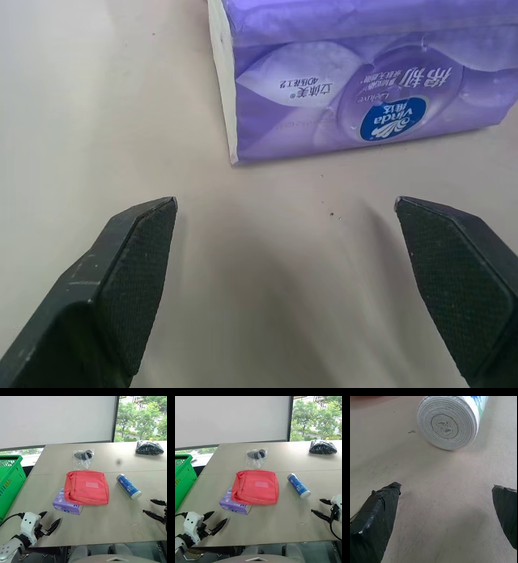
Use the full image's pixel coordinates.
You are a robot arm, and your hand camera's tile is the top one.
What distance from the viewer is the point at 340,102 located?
109 millimetres

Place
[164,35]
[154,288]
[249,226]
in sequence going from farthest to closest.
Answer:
[164,35]
[249,226]
[154,288]

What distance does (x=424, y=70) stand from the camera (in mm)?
107

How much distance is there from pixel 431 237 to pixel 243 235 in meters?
0.058

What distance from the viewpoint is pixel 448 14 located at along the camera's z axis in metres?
0.092

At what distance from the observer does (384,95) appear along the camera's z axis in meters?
0.111

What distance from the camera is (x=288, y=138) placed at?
0.381 ft

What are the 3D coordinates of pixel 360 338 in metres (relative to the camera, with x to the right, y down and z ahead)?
(0.031, 0.043, 0.095)

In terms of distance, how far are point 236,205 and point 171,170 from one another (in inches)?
1.18

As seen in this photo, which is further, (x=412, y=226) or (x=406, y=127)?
(x=406, y=127)

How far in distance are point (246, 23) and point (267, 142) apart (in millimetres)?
42

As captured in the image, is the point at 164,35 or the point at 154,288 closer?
the point at 154,288

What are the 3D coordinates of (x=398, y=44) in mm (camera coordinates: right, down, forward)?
(42, -46, 96)

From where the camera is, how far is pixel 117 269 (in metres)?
0.061

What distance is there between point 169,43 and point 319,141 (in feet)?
0.347

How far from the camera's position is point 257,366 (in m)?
0.089

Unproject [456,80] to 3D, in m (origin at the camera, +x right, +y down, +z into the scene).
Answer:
(0.071, -0.041, 0.113)

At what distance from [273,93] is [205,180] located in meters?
0.043

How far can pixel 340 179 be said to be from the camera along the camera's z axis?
12.6 cm

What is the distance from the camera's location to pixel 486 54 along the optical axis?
10.6 cm

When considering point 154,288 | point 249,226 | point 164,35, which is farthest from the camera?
point 164,35

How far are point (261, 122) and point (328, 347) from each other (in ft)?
0.243

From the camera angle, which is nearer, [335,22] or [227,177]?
[335,22]
